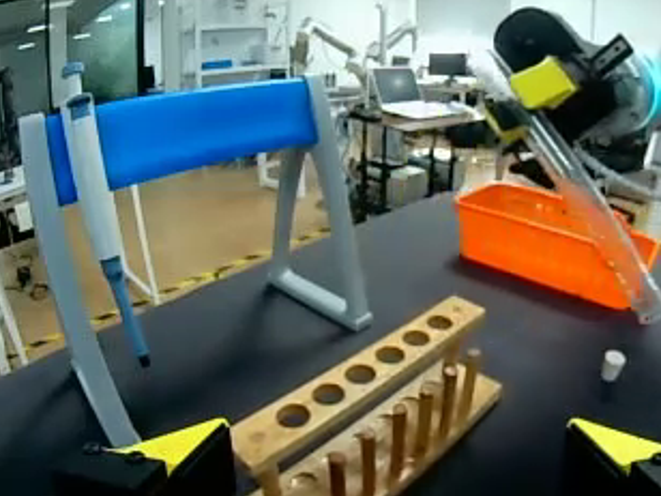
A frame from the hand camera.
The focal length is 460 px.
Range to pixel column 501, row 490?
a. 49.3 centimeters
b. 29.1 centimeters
b
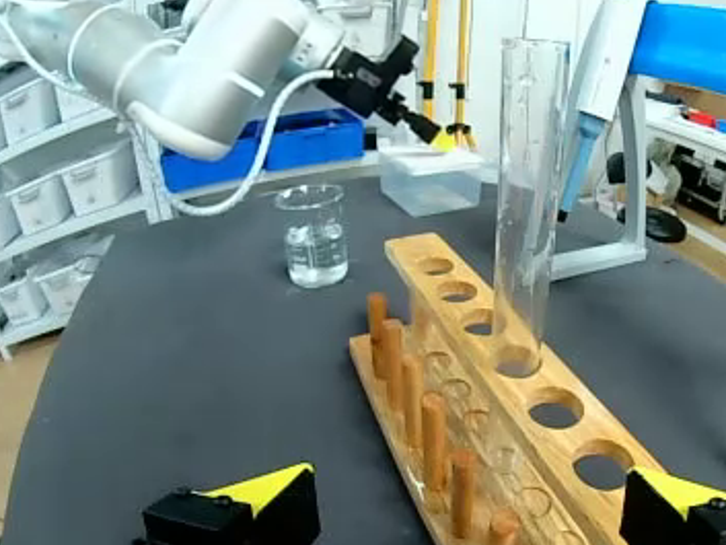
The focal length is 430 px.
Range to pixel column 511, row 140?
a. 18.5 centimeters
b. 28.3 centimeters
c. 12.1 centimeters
c
